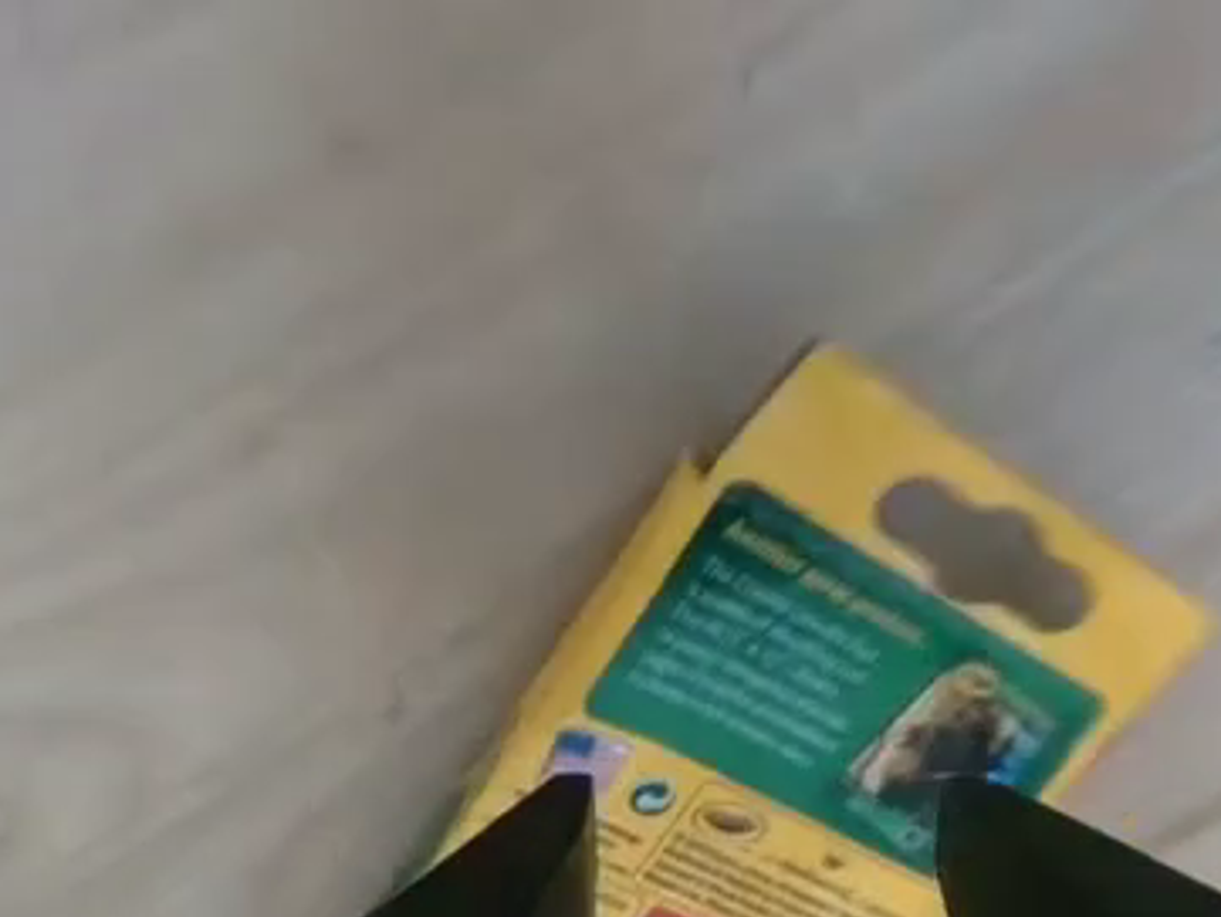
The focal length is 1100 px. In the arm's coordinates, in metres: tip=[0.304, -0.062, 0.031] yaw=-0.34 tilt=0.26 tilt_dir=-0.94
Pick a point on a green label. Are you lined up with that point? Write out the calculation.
Green label: pixel (833, 644)
Spot straight below the gripper: (715, 690)
Gap right in the picture: about 0.014 m
Gap up in the picture: about 0.005 m
Picture right, in the arm's axes = (cos(yaw), sin(yaw)) = (cos(-0.34), sin(-0.34)) = (0.943, -0.333)
Picture up, in the arm's axes = (-sin(yaw), cos(yaw)) = (0.333, 0.943)
Move = gap right * picture right + gap up * picture up = 0.014 * (0.943, -0.333) + 0.005 * (0.333, 0.943) = (0.015, 0.000) m
Target = tip + move = (0.304, -0.062) + (0.015, 0.000) = (0.319, -0.062) m
Length of the move = sqrt(0.015^2 + 0.000^2) = 0.015 m
Lined up (within 0.02 m)? 0.015 < 0.02, so yes
